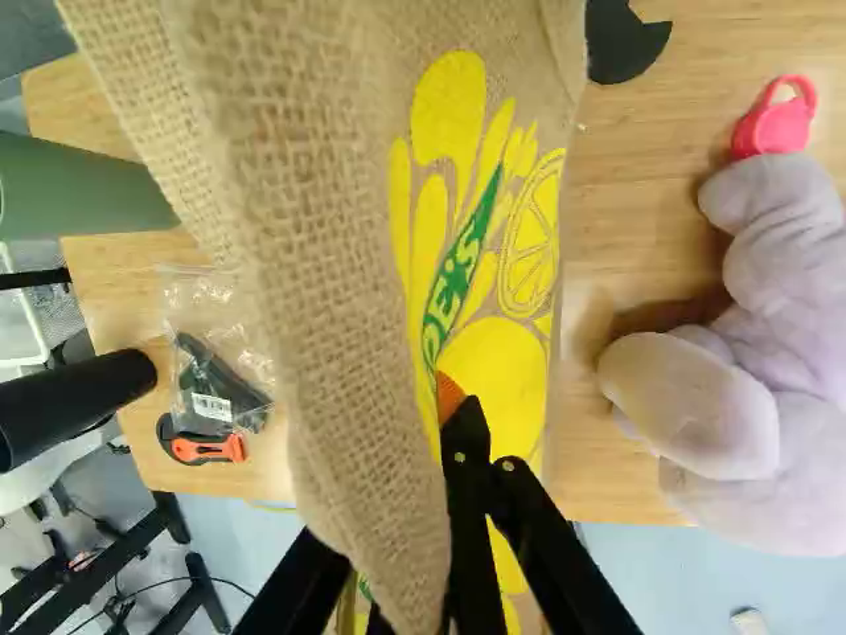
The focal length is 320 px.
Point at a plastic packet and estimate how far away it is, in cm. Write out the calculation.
Pixel: (221, 380)
Endpoints: (212, 267), (225, 433)
Size in pixels = √((225 − 212)² + (433 − 267)²) = 167 px
True size ≈ 22.2 cm
Distance from the camera = focal length × true size / size in pixels = 320 × 22.2 / 167 = 42.5 cm
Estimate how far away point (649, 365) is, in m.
0.247
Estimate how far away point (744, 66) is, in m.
0.249
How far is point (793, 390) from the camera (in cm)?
20.5
